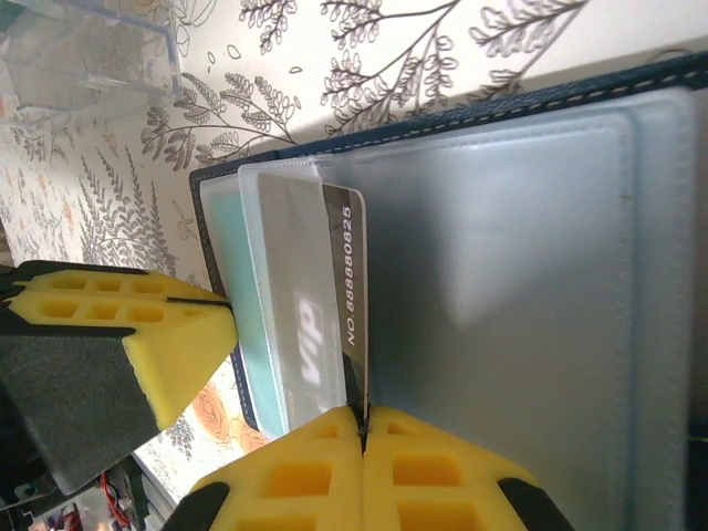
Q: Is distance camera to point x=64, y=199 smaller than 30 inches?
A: yes
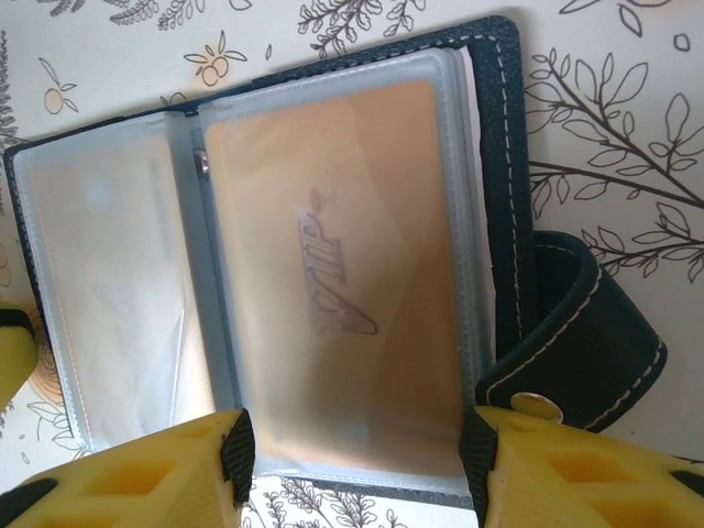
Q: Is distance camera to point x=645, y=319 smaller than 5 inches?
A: yes
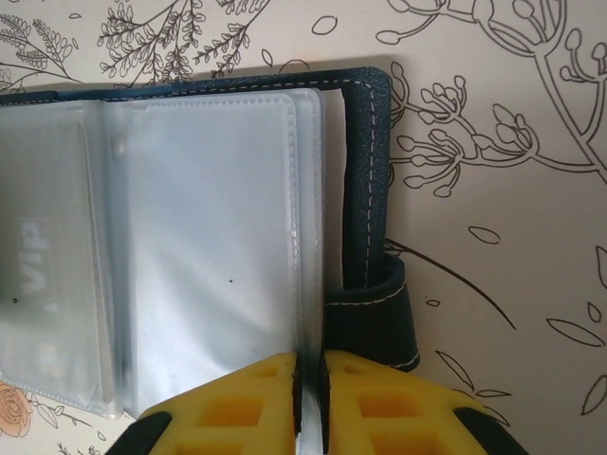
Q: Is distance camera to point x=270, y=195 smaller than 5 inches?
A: yes
